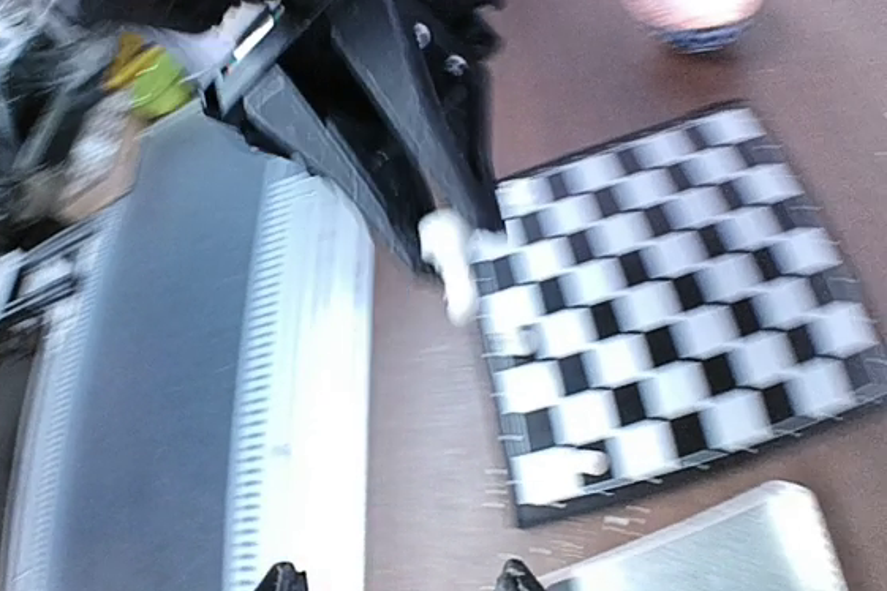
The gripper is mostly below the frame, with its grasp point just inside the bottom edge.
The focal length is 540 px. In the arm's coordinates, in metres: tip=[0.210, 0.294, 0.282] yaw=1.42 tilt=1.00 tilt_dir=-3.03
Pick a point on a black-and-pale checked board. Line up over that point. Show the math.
Black-and-pale checked board: pixel (674, 319)
Spot straight below the gripper: (555, 576)
Offset right in the image ≈ 0.106 m
Offset up in the image ≈ 0.155 m
Image right, in the arm's axes = (cos(yaw), sin(yaw)) = (cos(1.42), sin(1.42)) = (0.150, 0.989)
Image up, in the arm's axes = (-sin(yaw), cos(yaw)) = (-0.989, 0.150)
Move = offset right × image right + offset up × image up = 0.106 × (0.150, 0.989) + 0.155 × (-0.989, 0.150) = (-0.137, 0.128) m
Target = tip + move = (0.210, 0.294) + (-0.137, 0.128) = (0.073, 0.422) m
Distance to move = √((-0.137)² + 0.128²) = 0.187 m
Lined up before the move (within 0.02 m)? 0.187 ≥ 0.02, so no
